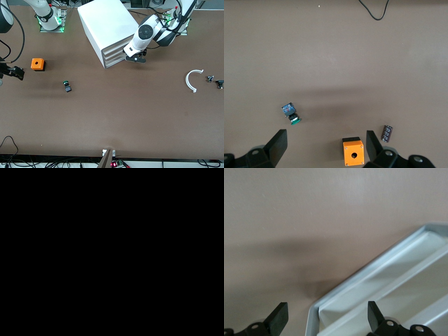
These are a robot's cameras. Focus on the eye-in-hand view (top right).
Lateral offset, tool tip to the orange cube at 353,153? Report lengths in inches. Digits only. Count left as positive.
-3.1
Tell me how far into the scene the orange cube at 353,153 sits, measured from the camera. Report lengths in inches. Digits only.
20.1
